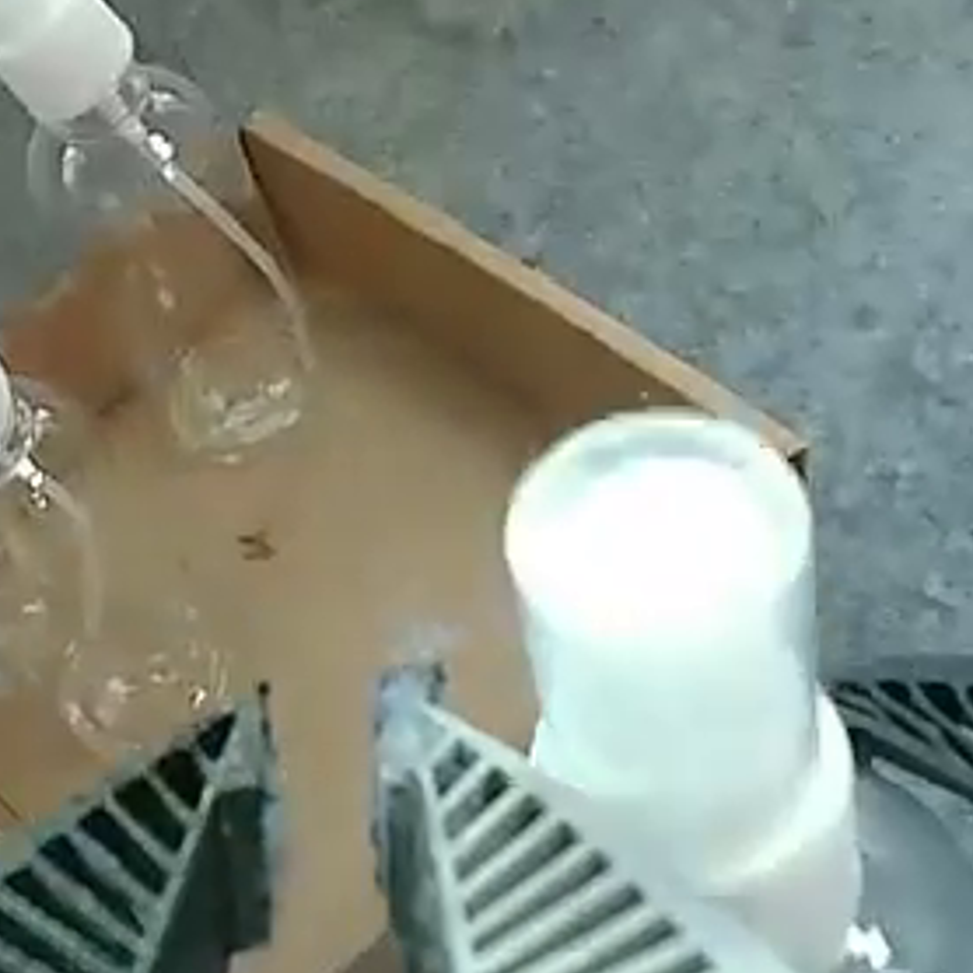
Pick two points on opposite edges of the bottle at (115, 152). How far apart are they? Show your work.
Real size ≈ 3.9 cm
Edge pixels: (35, 198), (208, 100)
Apparent size = √((208 − 35)² + (198 − 100)²) = 199 px
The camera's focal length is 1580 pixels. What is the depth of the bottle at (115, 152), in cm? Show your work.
Distance from the camera = focal length × real size / apparent size = 1580 × 3.9 / 199 = 31.0 cm
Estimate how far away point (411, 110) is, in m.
0.402
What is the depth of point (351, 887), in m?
0.304
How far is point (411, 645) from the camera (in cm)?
32.6
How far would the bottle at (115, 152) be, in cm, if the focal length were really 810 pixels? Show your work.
Distance from the camera = focal length × real size / apparent size = 810 × 3.9 / 199 = 15.9 cm
